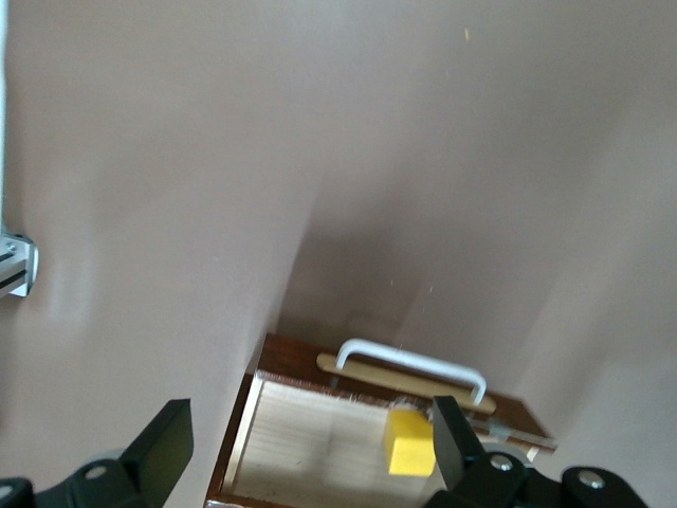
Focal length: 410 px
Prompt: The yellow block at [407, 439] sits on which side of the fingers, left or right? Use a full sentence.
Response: The side of the gripper that the yellow block at [407, 439] is on is the right.

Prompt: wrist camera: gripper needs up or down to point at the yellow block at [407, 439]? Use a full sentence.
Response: Judging by the wrist camera, the tool tip reaches alignment with the yellow block at [407, 439] by moving down.

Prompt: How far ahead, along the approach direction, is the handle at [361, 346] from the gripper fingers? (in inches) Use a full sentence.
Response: The gripper's remaining advance to be level with the handle at [361, 346] is 10.0 inches.

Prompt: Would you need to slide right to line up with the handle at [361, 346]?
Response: yes

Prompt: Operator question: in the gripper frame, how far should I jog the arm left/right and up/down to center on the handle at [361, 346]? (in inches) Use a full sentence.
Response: In the gripper's own frame, pointing the fingers straight at the handle at [361, 346] calls for a shift of 1.3 inches to the right and 2.5 inches down.

